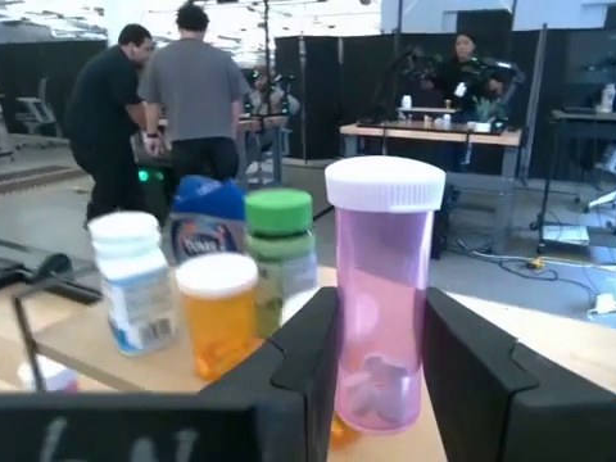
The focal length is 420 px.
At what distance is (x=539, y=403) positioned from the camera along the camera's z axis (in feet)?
0.173

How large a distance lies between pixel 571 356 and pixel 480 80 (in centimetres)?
288.7

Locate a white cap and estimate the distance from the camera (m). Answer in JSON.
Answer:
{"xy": [384, 186], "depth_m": 0.087}

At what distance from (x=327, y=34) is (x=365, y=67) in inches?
23.02

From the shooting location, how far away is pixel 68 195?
14.789ft

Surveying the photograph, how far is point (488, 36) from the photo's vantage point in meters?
3.829

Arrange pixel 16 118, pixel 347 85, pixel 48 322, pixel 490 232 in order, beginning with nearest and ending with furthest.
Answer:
pixel 48 322 < pixel 490 232 < pixel 347 85 < pixel 16 118

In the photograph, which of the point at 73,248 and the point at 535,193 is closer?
the point at 73,248

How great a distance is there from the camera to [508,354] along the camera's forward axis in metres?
0.064

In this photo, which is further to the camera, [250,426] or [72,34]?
[72,34]

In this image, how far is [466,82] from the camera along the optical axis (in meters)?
2.768

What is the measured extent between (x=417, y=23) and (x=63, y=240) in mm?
3719

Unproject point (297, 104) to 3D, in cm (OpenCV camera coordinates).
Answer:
(-11.7, -147.7, 487.3)

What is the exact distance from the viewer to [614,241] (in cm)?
261.1

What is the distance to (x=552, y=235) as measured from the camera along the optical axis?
2.758m

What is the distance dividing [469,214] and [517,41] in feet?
5.936

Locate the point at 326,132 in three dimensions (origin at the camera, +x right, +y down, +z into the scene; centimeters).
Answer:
(22.8, -115.4, 488.3)

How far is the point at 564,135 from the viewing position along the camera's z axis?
2634mm
